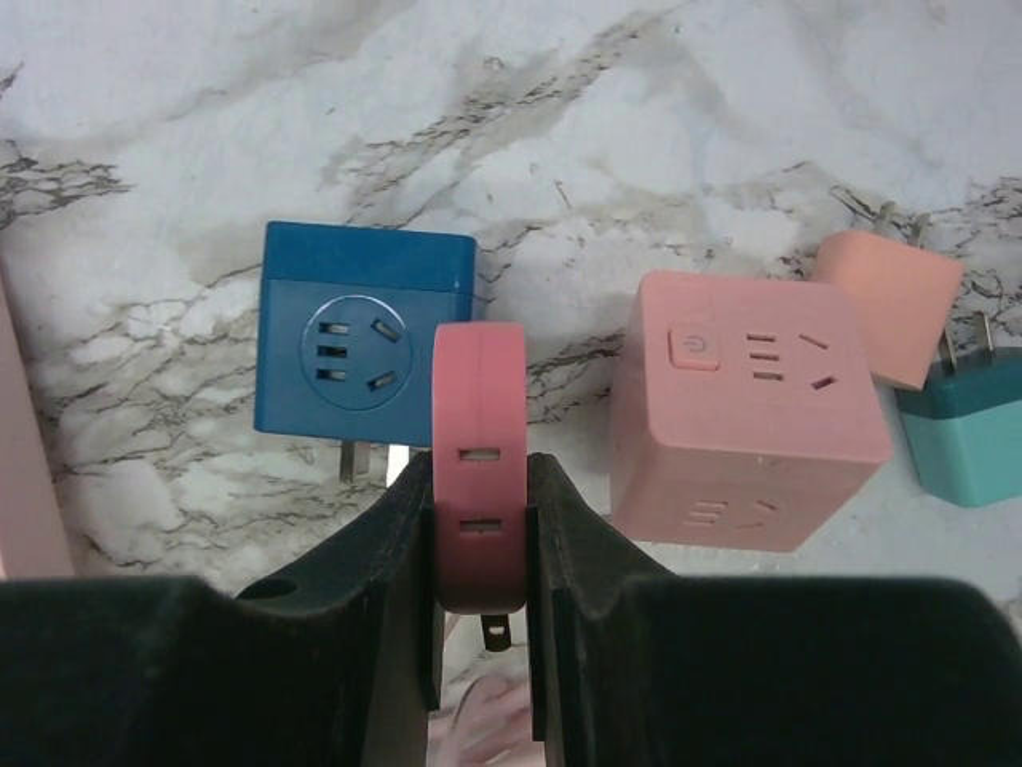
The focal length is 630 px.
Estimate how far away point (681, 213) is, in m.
0.223
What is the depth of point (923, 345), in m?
0.198
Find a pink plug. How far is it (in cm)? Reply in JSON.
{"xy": [746, 419], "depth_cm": 15.2}
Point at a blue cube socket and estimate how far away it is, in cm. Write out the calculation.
Location: (356, 299)
Endpoints: (359, 439), (375, 231)
Apparent span = √((375 − 359)² + (439 − 231)²) = 209 px
Real span ≈ 5.7 cm
Distance = focal length × real span ÷ apparent span = 630 × 5.7 ÷ 209 = 17.2 cm
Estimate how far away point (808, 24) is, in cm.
21.7
